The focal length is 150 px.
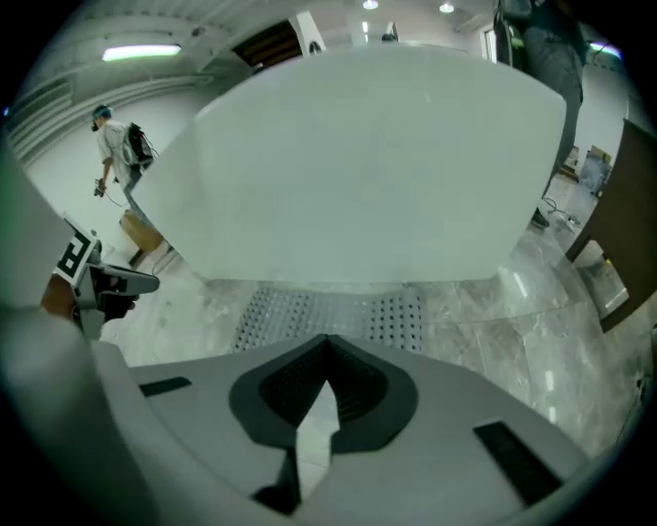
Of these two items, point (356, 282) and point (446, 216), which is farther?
point (356, 282)

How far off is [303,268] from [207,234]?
377 millimetres

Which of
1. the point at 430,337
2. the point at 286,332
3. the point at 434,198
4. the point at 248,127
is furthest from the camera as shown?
the point at 286,332

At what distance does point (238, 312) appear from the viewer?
0.549m

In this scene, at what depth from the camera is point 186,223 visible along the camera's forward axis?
0.446 meters

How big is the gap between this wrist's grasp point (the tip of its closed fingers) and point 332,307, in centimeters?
39.5

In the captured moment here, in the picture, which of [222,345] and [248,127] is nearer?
[248,127]

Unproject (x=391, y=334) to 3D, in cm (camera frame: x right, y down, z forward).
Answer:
(17.9, 21.1, 39.2)

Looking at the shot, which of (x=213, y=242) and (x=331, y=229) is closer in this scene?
(x=331, y=229)

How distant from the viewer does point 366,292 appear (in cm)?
49.7

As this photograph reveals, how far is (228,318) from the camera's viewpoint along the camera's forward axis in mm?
540

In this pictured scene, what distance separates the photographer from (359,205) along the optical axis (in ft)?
1.123

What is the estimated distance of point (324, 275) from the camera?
535 mm

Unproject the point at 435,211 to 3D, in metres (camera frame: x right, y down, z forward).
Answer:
(0.250, -0.113, 0.308)

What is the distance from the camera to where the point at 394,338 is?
38.3 centimetres

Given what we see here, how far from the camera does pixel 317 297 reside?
0.524 metres

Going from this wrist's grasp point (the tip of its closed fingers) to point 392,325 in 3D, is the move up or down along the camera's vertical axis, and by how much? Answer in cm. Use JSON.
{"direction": "down", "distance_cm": 13.7}

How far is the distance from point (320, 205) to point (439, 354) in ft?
1.631

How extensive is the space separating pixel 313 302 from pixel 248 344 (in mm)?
268

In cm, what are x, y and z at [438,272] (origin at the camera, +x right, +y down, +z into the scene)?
(35.8, 4.3, 43.6)

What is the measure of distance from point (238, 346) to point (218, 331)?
14.1cm

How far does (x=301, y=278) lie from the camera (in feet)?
1.868

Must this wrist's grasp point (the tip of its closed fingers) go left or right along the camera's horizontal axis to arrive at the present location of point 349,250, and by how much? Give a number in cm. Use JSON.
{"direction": "right", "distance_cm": 6.9}

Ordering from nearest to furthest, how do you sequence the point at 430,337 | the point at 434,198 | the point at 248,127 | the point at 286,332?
1. the point at 248,127
2. the point at 434,198
3. the point at 430,337
4. the point at 286,332

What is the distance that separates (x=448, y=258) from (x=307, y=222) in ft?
1.387

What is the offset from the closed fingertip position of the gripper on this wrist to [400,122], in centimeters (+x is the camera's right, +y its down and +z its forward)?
(13.6, -29.7, 9.9)

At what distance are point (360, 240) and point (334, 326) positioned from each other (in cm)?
26.5
